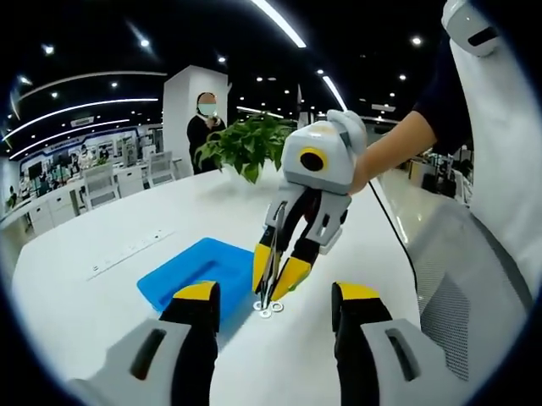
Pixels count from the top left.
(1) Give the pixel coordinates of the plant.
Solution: [249, 144]
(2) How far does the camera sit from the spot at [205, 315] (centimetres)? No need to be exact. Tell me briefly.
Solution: The spot at [205, 315] has a depth from the camera of 7 centimeters.
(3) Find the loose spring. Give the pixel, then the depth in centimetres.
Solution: I can't answer that: there isn't a loose spring in the photo.
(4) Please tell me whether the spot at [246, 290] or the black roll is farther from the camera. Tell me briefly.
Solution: I don't see the black roll anywhere in the frame.
